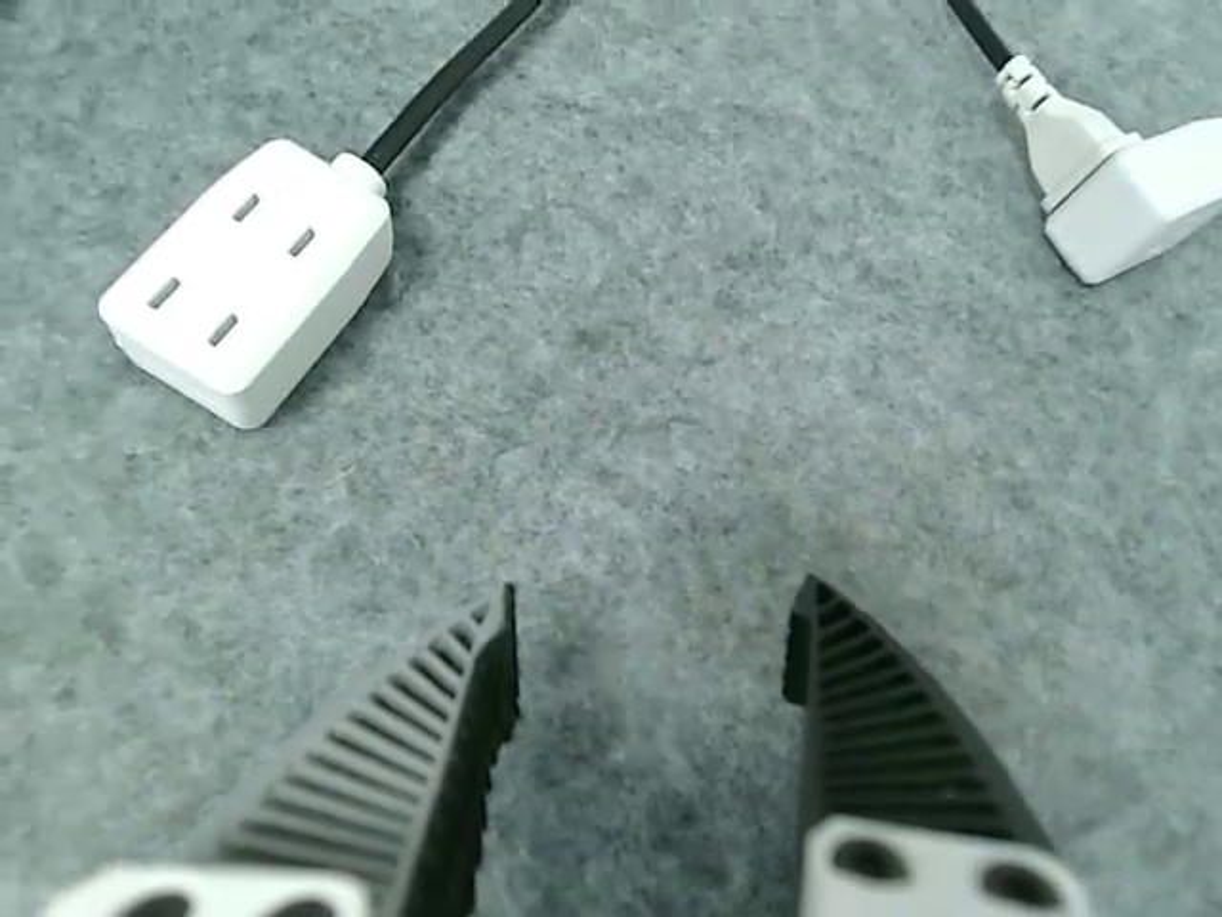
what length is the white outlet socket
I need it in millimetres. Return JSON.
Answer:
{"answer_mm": 51}
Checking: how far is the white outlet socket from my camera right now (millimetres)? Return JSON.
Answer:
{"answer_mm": 139}
